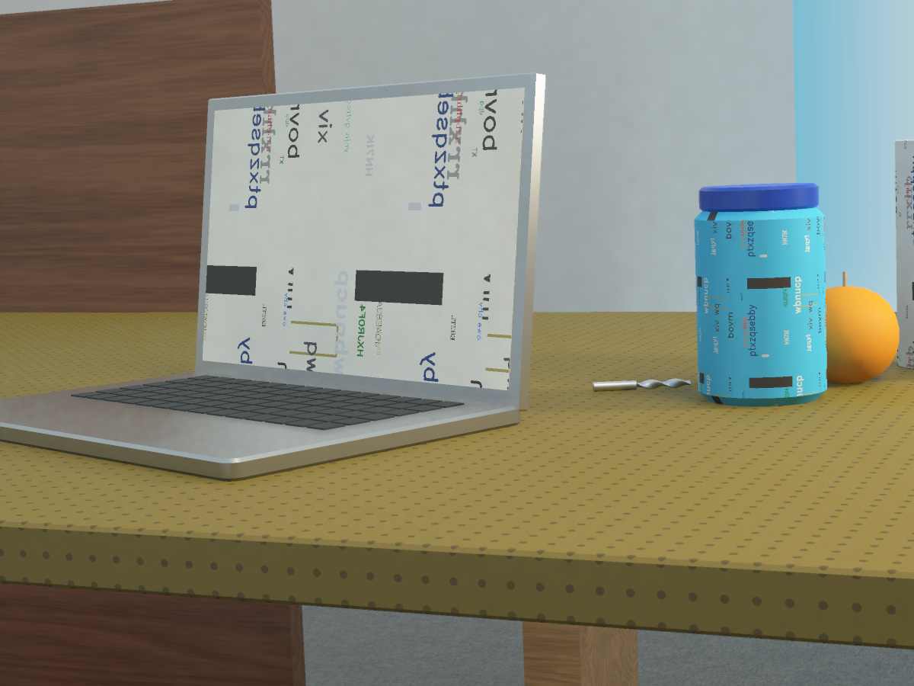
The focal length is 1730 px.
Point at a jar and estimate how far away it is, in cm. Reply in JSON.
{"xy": [761, 294], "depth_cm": 106.0}
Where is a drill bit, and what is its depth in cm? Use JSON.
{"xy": [635, 385], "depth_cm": 116.5}
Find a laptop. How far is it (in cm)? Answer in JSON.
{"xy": [339, 286], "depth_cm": 115.6}
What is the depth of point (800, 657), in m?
2.97
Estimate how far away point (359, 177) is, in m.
1.14
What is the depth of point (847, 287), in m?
1.15
